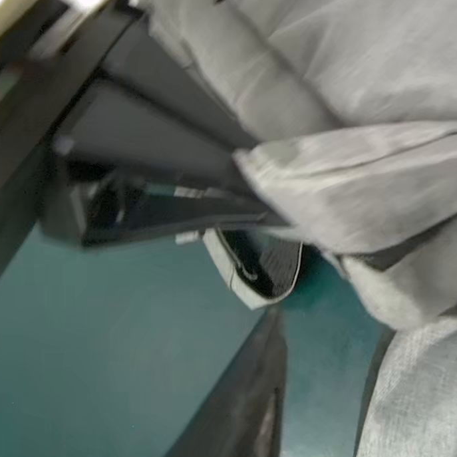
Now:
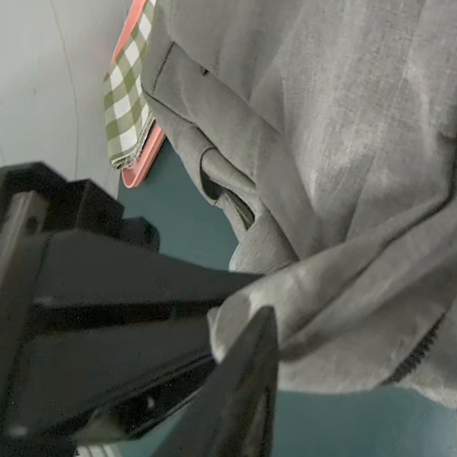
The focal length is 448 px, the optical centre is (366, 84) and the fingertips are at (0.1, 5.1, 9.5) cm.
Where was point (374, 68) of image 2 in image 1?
[451, 33]
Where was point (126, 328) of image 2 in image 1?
[172, 122]
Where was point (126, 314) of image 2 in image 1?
[170, 113]
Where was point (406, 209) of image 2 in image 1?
out of view
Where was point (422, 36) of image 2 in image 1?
out of view
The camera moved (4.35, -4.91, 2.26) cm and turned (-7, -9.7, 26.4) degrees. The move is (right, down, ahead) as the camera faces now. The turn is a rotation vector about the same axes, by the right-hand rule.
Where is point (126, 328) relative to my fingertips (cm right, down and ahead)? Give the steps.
In image 1: (172, 122)
Lens distortion: small
Corrected for the turn = (172, 122) rotated by (7, 9.7, -26.4) degrees = (278, 129)
Disparity in y = 129 - 328 = -199 px
Pixels from centre = 129 - 84 = 45 px
Depth = (focal length * move down - pixels from centre * move ahead) / disparity = (448 * (-4.91) - 45 * 2.26) / (-199) = (-2199.68 - 101.7) / (-199) = -2301.38 / (-199) = 11.6 cm
Right of the camera ≈ -6.2 cm
Down from the camera ≈ 5.9 cm
From the fingertips = (right, down, depth) - fingertips = (-6.2, 5.9, 11.6) - (0.1, 5.1, 9.5) = (-6.3, 0.8, 2.1) cm
Would closing now pinch that exact spot? no
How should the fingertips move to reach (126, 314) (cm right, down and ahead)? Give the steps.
In image 1: (170, 113)
Lens distortion: small
Corrected for the turn = (170, 113) rotated by (7, 9.7, -26.4) degrees = (273, 122)
Disparity in y = 122 - 314 = -192 px
Pixels from centre = 122 - 84 = 38 px
Depth = (focal length * move down - pixels from centre * move ahead) / disparity = (448 * (-4.91) - 38 * 2.26) / (-192) = (-2199.68 - 85.88) / (-192) = -2285.56 / (-192) = 11.9 cm
Right of the camera ≈ -6.4 cm
Down from the camera ≈ 5.7 cm
From the fingertips = (right, down, depth) - fingertips = (-6.4, 5.7, 11.9) - (0.1, 5.1, 9.5) = (-6.5, 0.6, 2.4) cm
Would closing now pinch that exact spot? no
